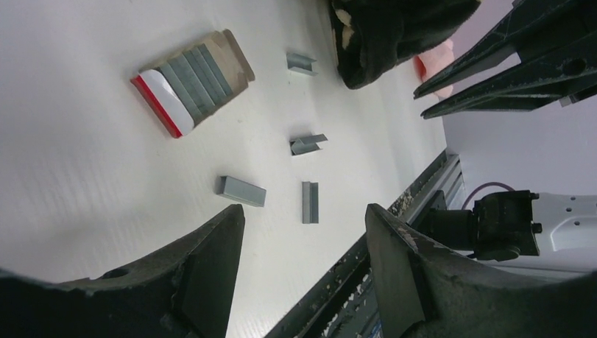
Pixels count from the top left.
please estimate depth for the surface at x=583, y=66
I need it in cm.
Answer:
15.0
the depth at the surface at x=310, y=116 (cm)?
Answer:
29.2
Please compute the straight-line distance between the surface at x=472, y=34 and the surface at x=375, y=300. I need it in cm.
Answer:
59.4
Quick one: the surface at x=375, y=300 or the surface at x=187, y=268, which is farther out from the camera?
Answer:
surface at x=375, y=300
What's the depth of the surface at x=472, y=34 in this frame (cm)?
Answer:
65.1
